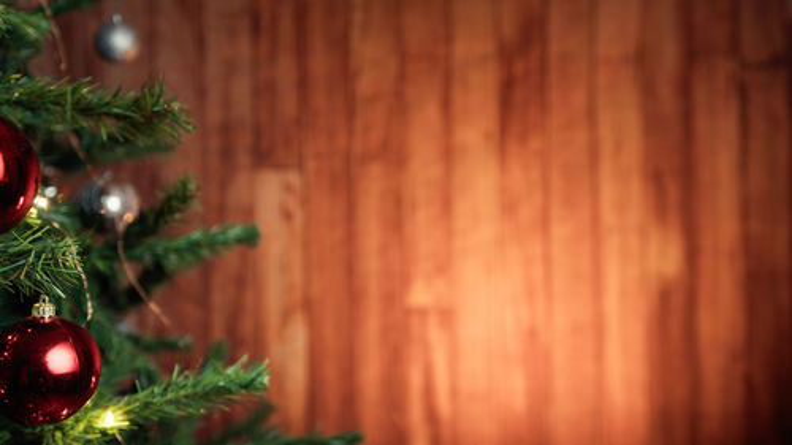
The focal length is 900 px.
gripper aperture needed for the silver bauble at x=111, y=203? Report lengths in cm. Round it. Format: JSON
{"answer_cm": 6}

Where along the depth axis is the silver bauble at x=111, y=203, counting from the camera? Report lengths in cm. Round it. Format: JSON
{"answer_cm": 88}

